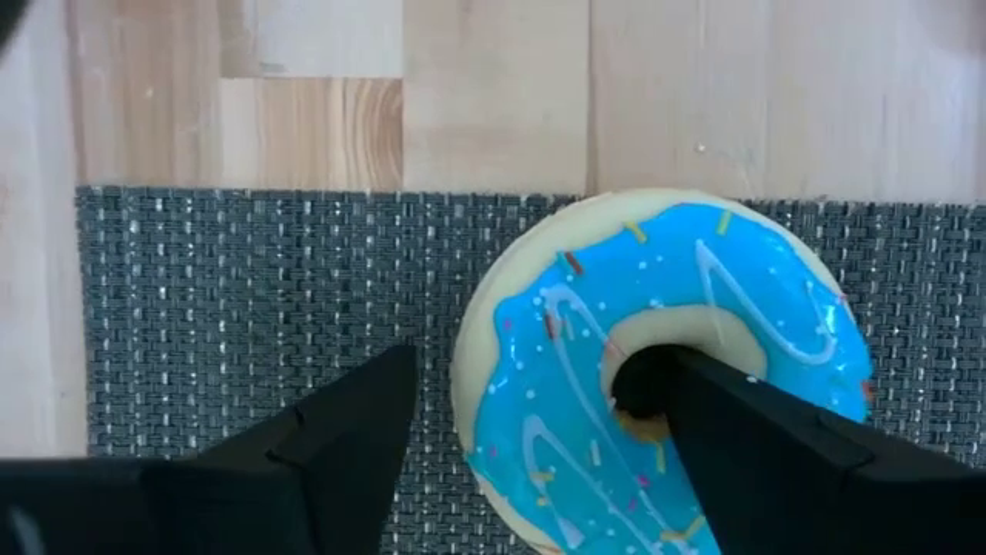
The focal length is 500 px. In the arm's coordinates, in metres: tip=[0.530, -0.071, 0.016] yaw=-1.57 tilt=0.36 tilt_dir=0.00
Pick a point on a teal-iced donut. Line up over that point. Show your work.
Teal-iced donut: at (663, 363)
Where the gripper would land: (542, 370)
Gap right in the image ≈ 0.024 m
Gap up in the image ≈ 0.003 m
Image right, in the arm's axes = (cos(yaw), sin(yaw)) = (cos(-1.57), sin(-1.57)) = (0.001, -1.000)
Image up, in the arm's axes = (-sin(yaw), cos(yaw)) = (1.000, 0.001)
Move = gap right × image right + gap up × image up = 0.024 × (0.001, -1.000) + 0.003 × (1.000, 0.001) = (0.003, -0.024) m
New position = tip + move = (0.530, -0.071) + (0.003, -0.024) = (0.533, -0.095) m
Distance to move = √(0.003² + (-0.024)²) = 0.024 m
Lined up to begin with (within 0.02 m)? 0.024 ≥ 0.02, so no
